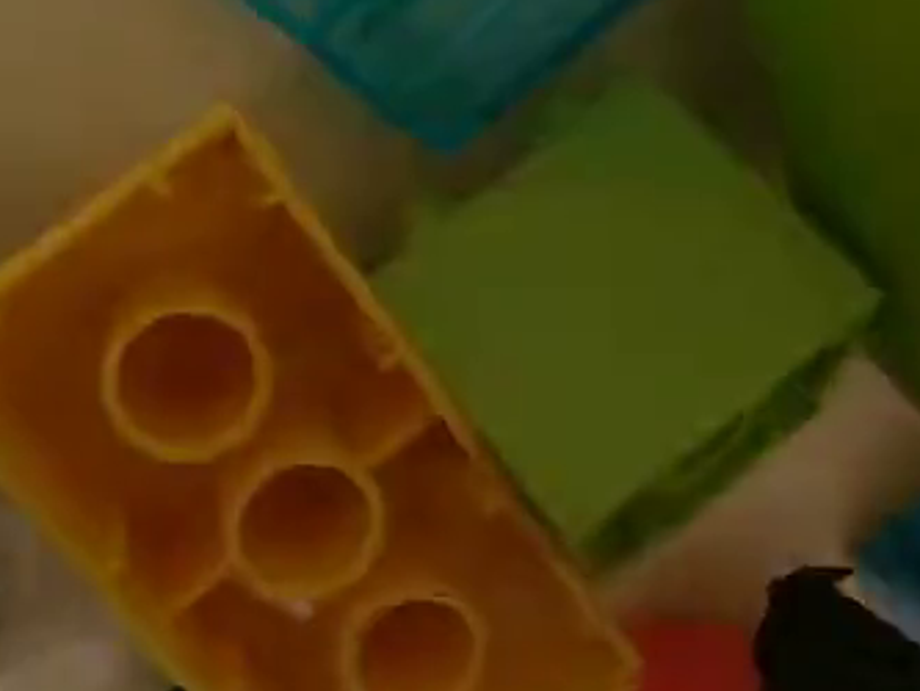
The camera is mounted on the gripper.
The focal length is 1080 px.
Prompt: What's the distance from the claw tips to the green block seen at [636, 313]?
A: 0.02 m
B: 0.04 m
Response: B

Prompt: Where do I need to move, side to side and up and down, to be pointing at the upturned yellow block seen at [250, 532]? Roughly is fine.
Response: left: 0.01 m / up: 0.01 m

Prompt: How far away does the upturned yellow block seen at [250, 532] sit from the point where this was shot?
A: 0.05 m
B: 0.09 m
C: 0.19 m
D: 0.02 m
Response: B

